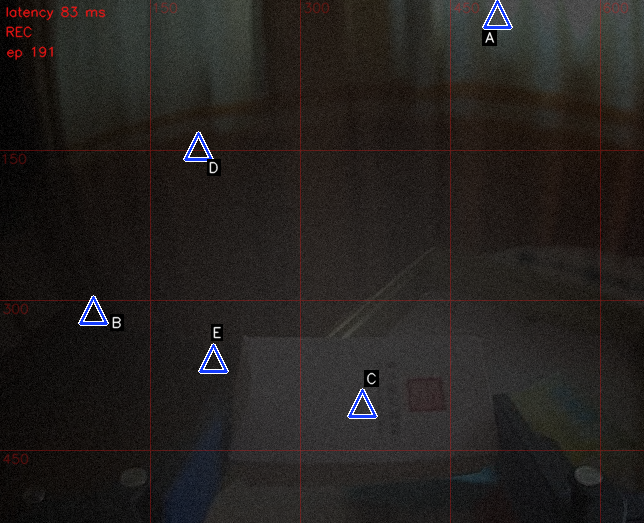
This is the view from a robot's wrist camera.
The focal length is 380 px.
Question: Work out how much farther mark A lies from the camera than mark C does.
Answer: 419 millimeters.

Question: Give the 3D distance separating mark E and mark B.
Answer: 615 millimeters.

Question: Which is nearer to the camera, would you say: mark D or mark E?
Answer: Mark D.

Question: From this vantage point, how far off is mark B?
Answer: 1343 millimeters.

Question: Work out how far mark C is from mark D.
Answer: 887 millimeters.

